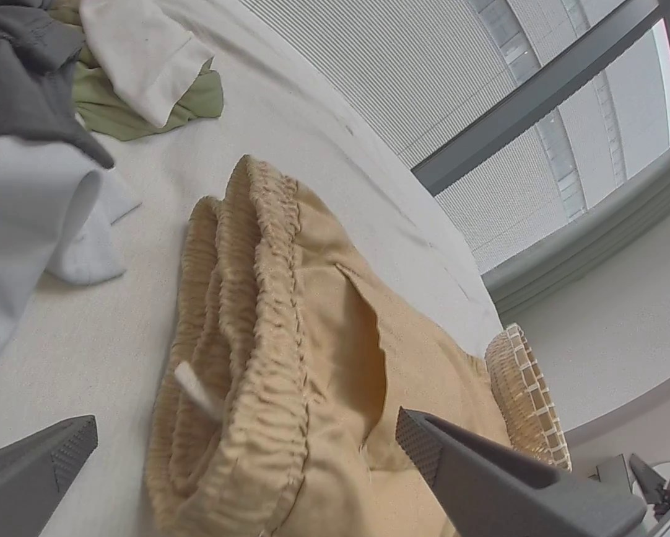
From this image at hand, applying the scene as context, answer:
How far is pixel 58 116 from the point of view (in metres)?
0.079

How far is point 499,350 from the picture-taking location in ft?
1.666

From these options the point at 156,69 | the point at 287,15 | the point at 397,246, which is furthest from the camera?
the point at 287,15

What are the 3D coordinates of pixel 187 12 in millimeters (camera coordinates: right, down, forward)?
(-166, -332, 309)

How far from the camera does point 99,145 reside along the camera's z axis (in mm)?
90

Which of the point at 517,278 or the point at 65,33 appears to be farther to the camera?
the point at 517,278

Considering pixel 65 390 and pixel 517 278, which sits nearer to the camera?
pixel 65 390

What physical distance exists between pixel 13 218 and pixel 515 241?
196.0cm

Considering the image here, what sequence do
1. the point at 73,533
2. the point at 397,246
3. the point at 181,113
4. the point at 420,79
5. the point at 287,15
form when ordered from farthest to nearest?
the point at 420,79
the point at 287,15
the point at 397,246
the point at 181,113
the point at 73,533

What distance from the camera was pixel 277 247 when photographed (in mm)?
126

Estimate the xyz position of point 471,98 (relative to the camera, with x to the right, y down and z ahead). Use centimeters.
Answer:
(59.8, -67.8, 124.5)

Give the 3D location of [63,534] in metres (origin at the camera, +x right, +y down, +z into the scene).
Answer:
(-0.071, 0.081, 0.054)

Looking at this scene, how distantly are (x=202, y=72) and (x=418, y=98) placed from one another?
1.216 m

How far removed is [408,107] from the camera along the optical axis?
123.4cm

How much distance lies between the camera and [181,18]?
282mm

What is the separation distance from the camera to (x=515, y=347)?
47.9cm

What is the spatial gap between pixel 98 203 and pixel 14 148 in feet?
0.144

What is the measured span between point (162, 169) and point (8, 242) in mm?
111

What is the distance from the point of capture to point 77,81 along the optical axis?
11.6 centimetres

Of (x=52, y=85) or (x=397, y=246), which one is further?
(x=397, y=246)

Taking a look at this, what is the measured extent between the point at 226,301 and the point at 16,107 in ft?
0.333

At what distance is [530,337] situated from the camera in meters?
1.821

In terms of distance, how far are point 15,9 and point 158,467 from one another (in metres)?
0.196
